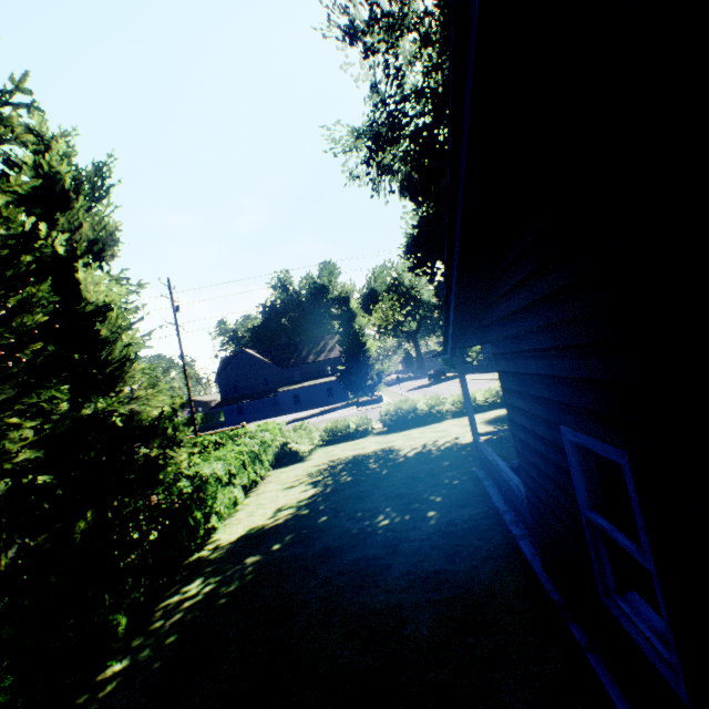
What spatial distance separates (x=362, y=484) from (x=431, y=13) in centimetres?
1823

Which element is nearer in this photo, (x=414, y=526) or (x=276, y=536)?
(x=414, y=526)

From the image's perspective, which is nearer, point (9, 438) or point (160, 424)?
point (9, 438)

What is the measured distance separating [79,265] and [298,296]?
63.1 metres

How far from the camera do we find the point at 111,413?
6.12m

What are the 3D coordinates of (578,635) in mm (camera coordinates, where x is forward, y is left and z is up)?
(3932, -2488, -3115)

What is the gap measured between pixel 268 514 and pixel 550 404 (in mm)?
9377

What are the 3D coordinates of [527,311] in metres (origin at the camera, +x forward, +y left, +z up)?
(3.50, -1.71, 0.42)

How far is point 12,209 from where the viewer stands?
6637mm

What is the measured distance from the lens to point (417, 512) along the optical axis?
8.49 m

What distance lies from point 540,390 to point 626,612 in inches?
75.3

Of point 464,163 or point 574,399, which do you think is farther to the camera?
point 574,399

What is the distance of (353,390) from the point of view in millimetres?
47219

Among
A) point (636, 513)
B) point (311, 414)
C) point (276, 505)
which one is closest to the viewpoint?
point (636, 513)

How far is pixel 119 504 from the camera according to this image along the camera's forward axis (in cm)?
704

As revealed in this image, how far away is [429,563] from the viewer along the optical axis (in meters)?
6.27

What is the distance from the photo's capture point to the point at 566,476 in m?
3.44

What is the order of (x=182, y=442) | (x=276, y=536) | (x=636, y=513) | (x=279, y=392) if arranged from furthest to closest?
(x=279, y=392) → (x=182, y=442) → (x=276, y=536) → (x=636, y=513)

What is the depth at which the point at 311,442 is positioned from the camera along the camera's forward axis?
18.5m

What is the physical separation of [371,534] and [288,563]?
1847 millimetres

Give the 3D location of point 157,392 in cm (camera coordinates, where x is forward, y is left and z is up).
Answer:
(970, 538, -105)

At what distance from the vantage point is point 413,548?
6.86m

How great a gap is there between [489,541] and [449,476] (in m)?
3.93
